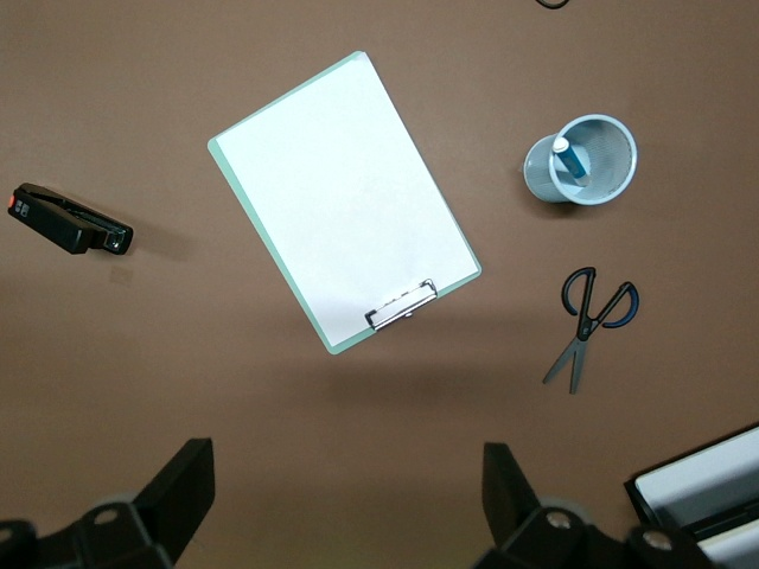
[INFO] the blue marker seen at (562, 148) forward separation from the fingertips along the gripper's pointing direction: 30.3 cm
[INFO] lateral correction for the blue marker seen at (562, 148): right by 19.1 cm
[INFO] EE vertical move in image to aim at the blue marker seen at (562, 148): up
